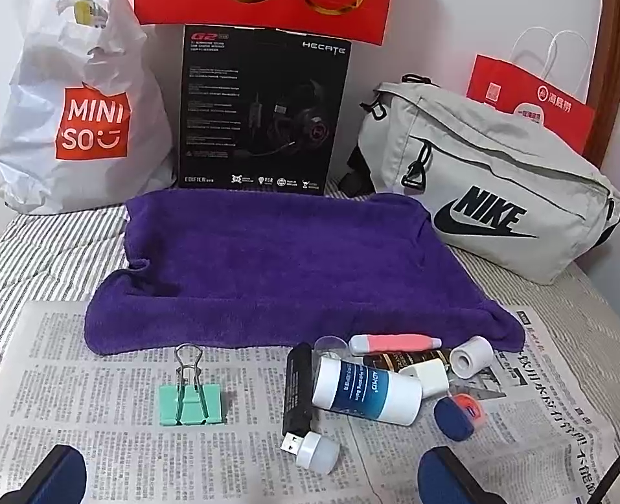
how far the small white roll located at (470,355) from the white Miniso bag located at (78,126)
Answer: ~18.2 in
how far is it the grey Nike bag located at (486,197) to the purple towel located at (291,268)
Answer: ~11.0 in
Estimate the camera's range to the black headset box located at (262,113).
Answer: ~19.9 in
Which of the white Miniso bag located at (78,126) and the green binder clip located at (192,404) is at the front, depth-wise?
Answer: the green binder clip
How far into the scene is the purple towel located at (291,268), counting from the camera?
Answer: ~16.0 in
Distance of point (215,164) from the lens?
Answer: ~20.9 in
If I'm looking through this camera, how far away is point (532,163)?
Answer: ~18.6 in
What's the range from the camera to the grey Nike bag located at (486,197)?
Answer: ~19.1 in
